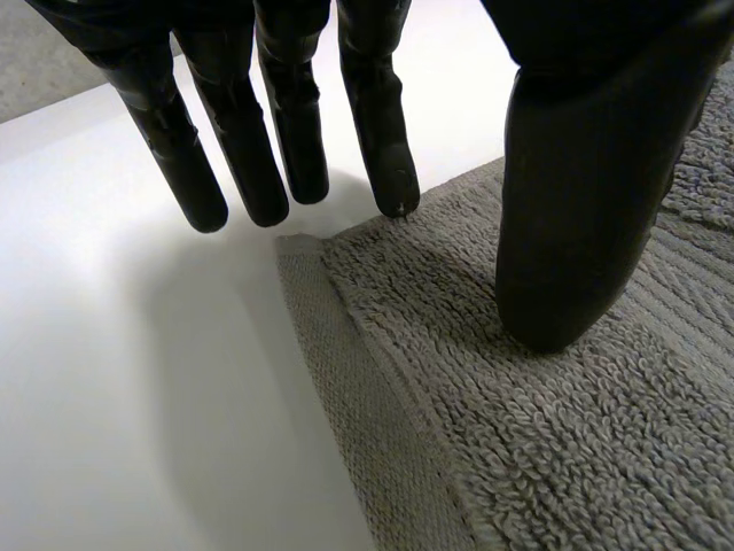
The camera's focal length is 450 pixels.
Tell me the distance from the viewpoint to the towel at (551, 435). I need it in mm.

139 mm

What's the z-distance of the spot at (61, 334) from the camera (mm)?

212 mm

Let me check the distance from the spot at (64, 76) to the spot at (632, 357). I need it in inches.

21.1 in

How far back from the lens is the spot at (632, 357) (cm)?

13.6 cm

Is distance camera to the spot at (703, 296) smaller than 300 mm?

yes

